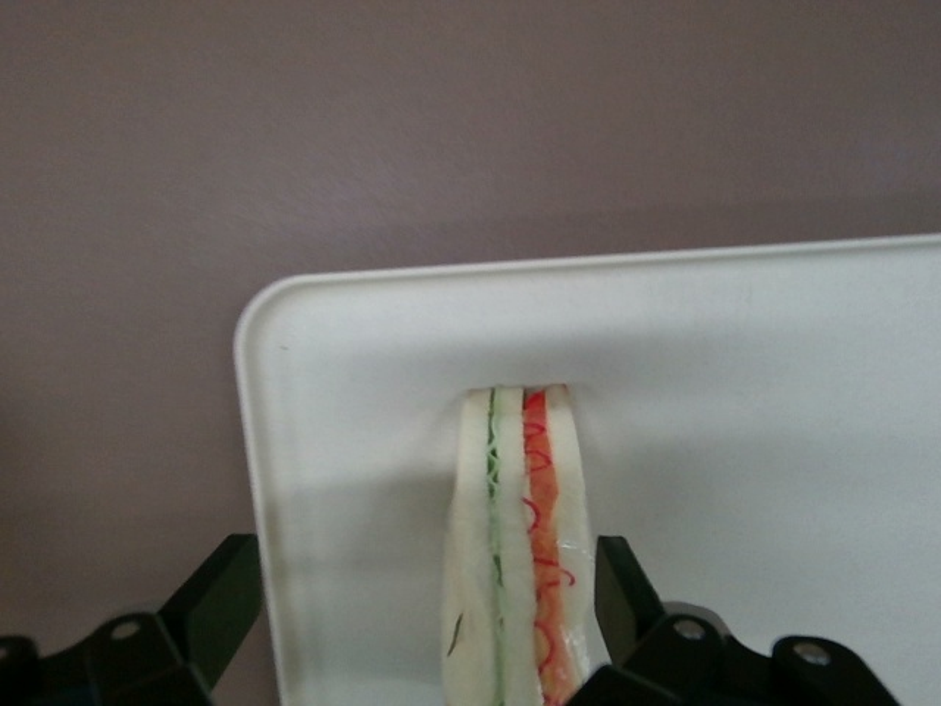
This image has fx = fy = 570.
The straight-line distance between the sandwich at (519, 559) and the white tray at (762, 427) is 141 mm.
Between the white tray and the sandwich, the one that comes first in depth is the sandwich.
